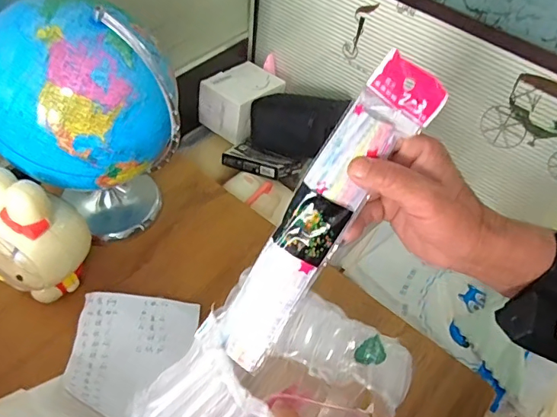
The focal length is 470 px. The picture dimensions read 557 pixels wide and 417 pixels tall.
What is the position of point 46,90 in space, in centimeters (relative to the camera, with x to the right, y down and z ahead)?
(-22.5, -11.4, 45.5)

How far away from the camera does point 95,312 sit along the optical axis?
0.581 metres

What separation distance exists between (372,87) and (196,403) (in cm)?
27.5

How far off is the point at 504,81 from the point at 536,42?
0.077 m

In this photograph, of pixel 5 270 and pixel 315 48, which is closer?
pixel 5 270

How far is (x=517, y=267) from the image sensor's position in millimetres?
331

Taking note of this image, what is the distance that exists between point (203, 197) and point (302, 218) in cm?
44.5

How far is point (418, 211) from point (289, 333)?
0.143 metres

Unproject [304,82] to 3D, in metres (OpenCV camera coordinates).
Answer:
(0.055, -0.268, 1.017)

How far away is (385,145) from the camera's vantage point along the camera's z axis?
1.075 feet

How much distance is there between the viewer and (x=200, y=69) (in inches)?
37.77

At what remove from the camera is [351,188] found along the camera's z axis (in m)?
0.337

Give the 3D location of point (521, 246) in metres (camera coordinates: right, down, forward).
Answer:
(0.167, 0.026, 0.326)

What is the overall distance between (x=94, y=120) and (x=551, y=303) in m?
0.431

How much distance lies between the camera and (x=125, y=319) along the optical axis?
22.77 inches

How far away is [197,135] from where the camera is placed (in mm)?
1008

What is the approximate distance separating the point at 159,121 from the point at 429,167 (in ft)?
1.069

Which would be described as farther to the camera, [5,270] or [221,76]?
[221,76]

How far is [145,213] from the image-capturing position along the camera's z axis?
73.9 centimetres

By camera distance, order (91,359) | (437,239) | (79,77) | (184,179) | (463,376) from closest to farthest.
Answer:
(437,239), (79,77), (91,359), (463,376), (184,179)

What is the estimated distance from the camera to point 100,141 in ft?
1.607

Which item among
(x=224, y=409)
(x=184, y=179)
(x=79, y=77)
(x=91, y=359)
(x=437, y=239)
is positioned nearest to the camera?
(x=437, y=239)

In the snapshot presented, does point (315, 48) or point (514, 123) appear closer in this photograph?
point (514, 123)
